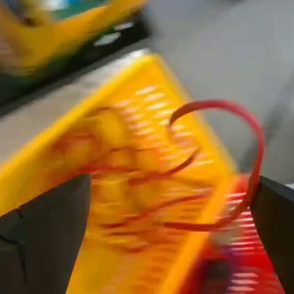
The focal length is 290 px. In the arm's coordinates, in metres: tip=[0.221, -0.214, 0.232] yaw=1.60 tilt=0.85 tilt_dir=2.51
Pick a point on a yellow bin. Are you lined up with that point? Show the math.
Yellow bin: at (123, 160)
Going straight down, the gripper lands at: (72, 198)
Error right in the image ≈ 0.040 m
Error up in the image ≈ 0.031 m
Image right, in the arm's axes = (cos(yaw), sin(yaw)) = (cos(1.60), sin(1.60)) = (-0.029, 1.000)
Image up, in the arm's axes = (-sin(yaw), cos(yaw)) = (-1.000, -0.029)
Move = error right × image right + error up × image up = 0.040 × (-0.029, 1.000) + 0.031 × (-1.000, -0.029) = (-0.032, 0.039) m
New position = tip + move = (0.221, -0.214) + (-0.032, 0.039) = (0.189, -0.175) m
Length of the move = √((-0.032)² + 0.039²) = 0.050 m
Lined up (within 0.02 m)? 0.050 ≥ 0.02, so no
